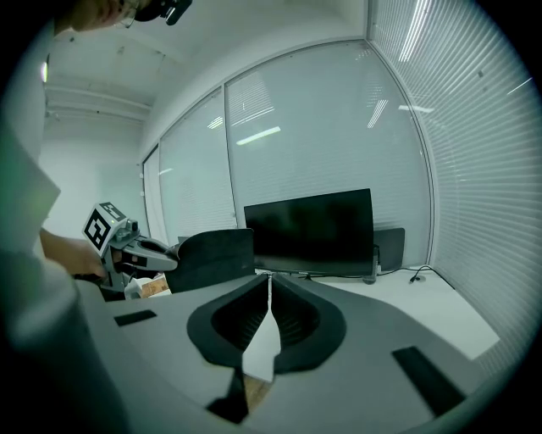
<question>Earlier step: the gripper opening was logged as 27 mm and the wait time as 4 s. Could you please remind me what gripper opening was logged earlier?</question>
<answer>It was 27 mm.</answer>
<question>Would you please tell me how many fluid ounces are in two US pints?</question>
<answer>Two US pints are equal to 32 US fluid ounces.</answer>
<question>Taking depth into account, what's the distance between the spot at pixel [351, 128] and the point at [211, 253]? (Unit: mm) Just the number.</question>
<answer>844</answer>
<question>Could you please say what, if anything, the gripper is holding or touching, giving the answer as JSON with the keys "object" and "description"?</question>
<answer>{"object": "unidentified white item", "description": "a slim, pale piece with a narrow tip and a wider lower part, seen between the dark gripper fingers"}</answer>
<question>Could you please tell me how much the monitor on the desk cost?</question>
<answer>I'm sorry, but the monitor's price can't be told from the photo.</answer>
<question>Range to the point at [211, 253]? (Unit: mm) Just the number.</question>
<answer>225</answer>
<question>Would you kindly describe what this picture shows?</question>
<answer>This is a wide-angle view of an office with a black screen on a white desk, large glass panels and blinds around it, a person at the left beside a device bearing a square black-and-white marker, and dark gripper parts in the foreground.</answer>
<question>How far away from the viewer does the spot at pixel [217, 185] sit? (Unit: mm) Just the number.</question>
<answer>948</answer>
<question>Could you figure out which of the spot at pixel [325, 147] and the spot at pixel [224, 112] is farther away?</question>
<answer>spot at pixel [224, 112]</answer>
